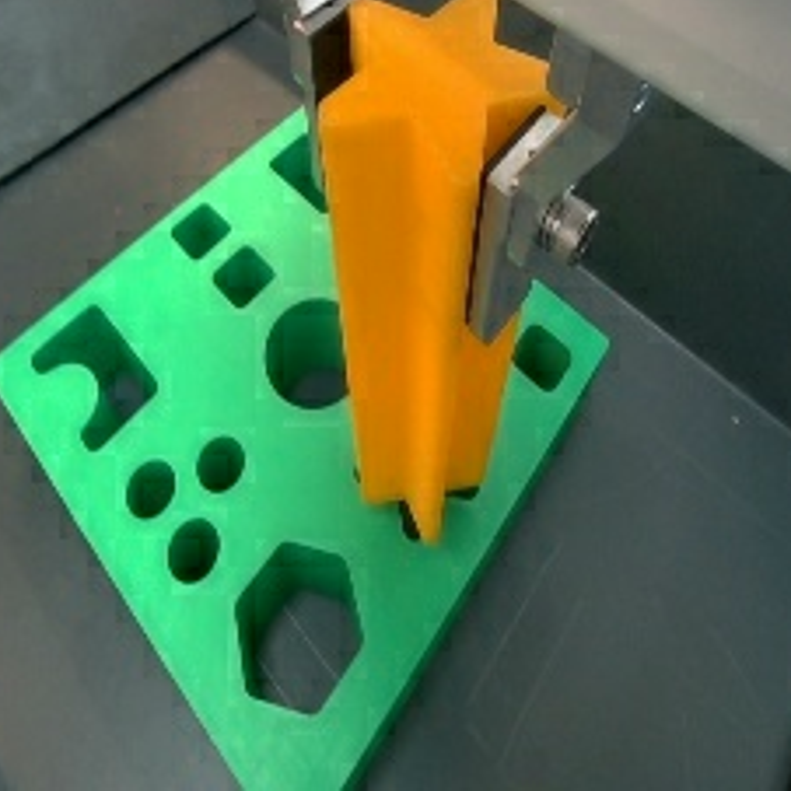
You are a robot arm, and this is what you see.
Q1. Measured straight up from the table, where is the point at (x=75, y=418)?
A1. 0.050m

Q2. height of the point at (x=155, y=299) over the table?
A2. 0.050m

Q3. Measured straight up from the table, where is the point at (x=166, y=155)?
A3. 0.000m

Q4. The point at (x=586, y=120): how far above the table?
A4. 0.221m

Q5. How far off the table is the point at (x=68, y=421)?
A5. 0.050m

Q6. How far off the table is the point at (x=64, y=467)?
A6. 0.050m

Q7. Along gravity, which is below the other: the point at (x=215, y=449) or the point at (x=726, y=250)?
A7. The point at (x=215, y=449)

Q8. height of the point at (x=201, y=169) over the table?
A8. 0.000m

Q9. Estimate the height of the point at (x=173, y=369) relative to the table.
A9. 0.050m

